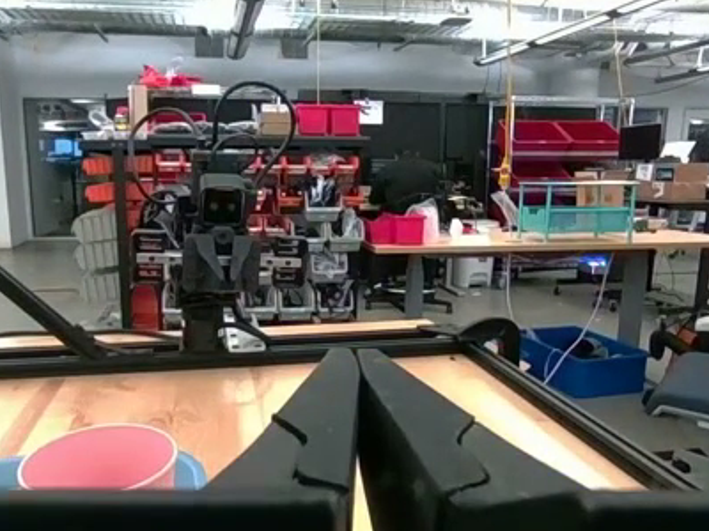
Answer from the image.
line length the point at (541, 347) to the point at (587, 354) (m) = 0.25
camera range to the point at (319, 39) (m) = 4.99
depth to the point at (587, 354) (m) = 2.90
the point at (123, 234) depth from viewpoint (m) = 2.32
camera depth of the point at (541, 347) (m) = 2.83
